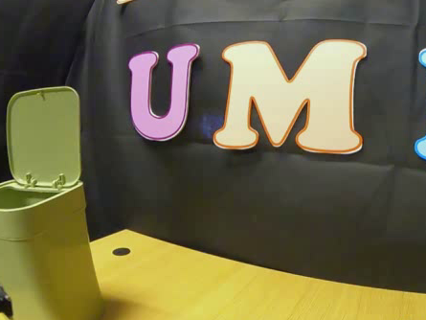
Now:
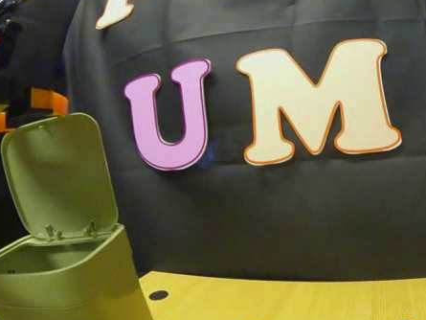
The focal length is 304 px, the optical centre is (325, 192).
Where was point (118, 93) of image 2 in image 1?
[124, 64]
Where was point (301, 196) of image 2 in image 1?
[259, 184]
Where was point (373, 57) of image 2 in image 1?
[351, 59]
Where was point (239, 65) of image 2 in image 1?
[225, 53]
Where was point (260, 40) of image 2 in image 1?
[251, 31]
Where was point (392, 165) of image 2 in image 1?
[349, 169]
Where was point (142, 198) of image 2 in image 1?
[127, 162]
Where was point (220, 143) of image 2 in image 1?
[197, 122]
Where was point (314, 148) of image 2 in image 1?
[276, 140]
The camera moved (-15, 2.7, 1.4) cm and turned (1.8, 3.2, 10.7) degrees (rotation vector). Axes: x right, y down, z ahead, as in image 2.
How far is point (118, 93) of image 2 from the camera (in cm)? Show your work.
Same point in image 1: (124, 64)
Lens distortion: too large to triangulate
Depth by eye ~ 70.5 cm
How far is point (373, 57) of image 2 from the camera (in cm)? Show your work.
Same point in image 1: (351, 59)
Lens distortion: too large to triangulate
Depth by eye ~ 63.5 cm
